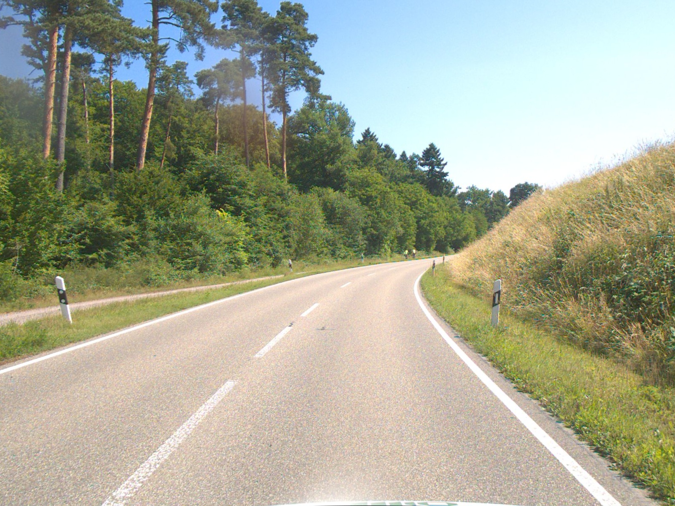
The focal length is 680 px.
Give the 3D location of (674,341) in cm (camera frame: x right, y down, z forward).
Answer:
(381, 96, 755)

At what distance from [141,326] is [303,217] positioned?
57623 mm

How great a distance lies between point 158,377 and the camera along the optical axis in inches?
326

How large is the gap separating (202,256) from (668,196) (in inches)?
1395

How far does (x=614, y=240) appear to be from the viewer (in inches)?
560

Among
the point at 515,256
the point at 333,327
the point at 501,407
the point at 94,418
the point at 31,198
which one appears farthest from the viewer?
the point at 31,198

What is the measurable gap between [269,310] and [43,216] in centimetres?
1804

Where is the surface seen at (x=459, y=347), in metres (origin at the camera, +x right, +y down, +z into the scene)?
(1.97, 1.45, 10.90)

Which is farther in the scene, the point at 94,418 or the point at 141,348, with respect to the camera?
the point at 141,348

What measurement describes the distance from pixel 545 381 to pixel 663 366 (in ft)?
6.98

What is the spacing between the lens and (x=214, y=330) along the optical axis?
13.0 m

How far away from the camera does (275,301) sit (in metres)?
20.5

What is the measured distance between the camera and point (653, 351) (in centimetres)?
884

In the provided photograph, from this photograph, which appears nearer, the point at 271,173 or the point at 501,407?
the point at 501,407

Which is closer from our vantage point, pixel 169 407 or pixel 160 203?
pixel 169 407

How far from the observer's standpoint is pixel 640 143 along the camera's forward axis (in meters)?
21.4

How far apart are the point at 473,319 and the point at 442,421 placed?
7.80m

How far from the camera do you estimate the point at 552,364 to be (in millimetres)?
8254

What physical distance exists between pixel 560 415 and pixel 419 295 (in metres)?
17.1

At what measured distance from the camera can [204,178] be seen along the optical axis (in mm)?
56430

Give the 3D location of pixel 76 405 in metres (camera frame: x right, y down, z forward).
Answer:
(-2.57, 1.43, 6.85)

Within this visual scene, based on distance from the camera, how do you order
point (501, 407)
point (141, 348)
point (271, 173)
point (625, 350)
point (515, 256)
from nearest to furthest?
1. point (501, 407)
2. point (625, 350)
3. point (141, 348)
4. point (515, 256)
5. point (271, 173)

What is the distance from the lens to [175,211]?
47.3 m
